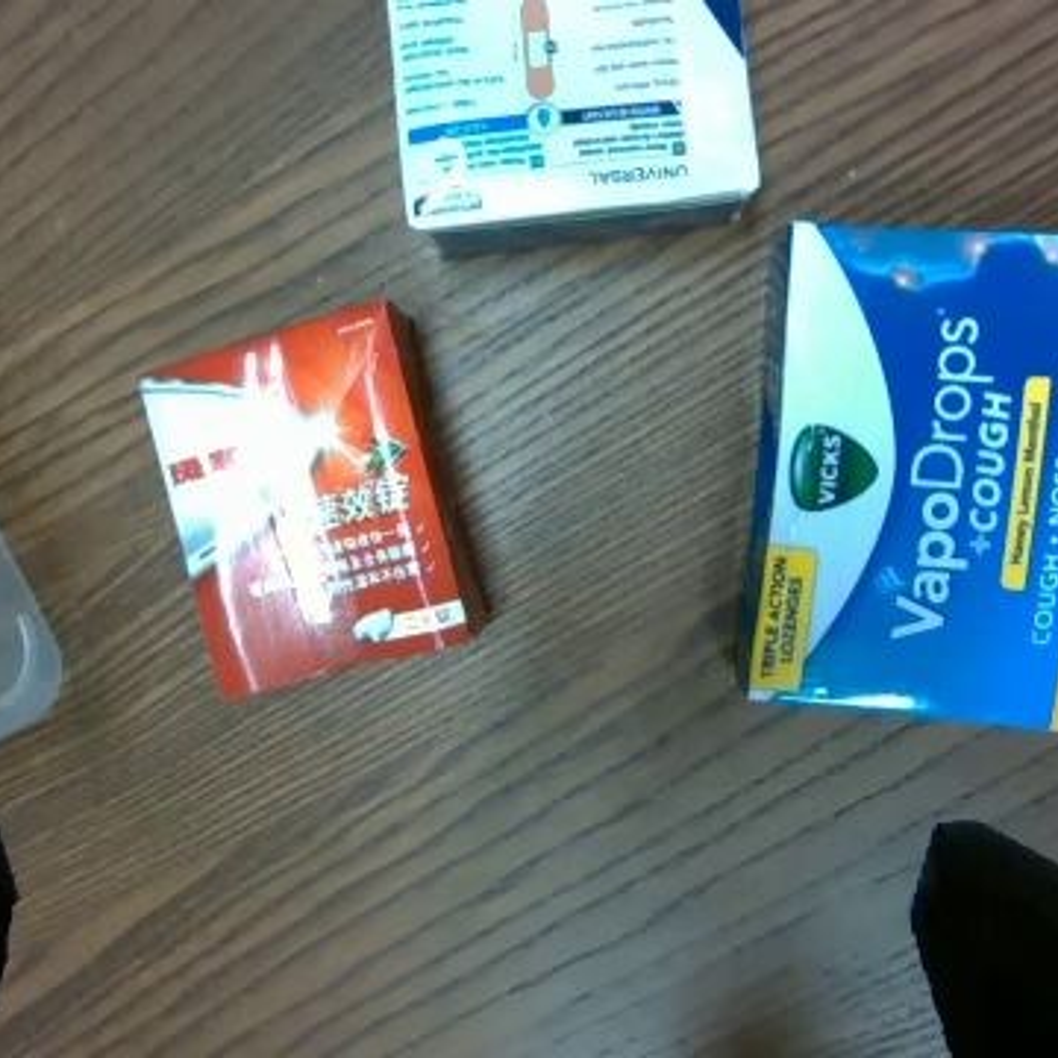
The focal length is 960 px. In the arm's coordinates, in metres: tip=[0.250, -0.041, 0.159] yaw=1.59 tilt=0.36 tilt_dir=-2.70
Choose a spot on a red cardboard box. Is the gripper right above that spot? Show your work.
Red cardboard box: pixel (298, 459)
Going straight down, the gripper lands at: (548, 592)
Gap right in the image ≈ -0.060 m
Gap up in the image ≈ 0.036 m
Image right, in the arm's axes = (cos(yaw), sin(yaw)) = (cos(1.59), sin(1.59)) = (-0.019, 1.000)
Image up, in the arm's axes = (-sin(yaw), cos(yaw)) = (-1.000, -0.019)
Move = gap right × image right + gap up × image up = -0.060 × (-0.019, 1.000) + 0.036 × (-1.000, -0.019) = (-0.035, -0.061) m
Goal = tip + move = (0.250, -0.041) + (-0.035, -0.061) = (0.215, -0.102) m
Distance to move = √((-0.035)² + (-0.061)²) = 0.070 m
Lined up (within 0.02 m)? 0.070 ≥ 0.02, so no
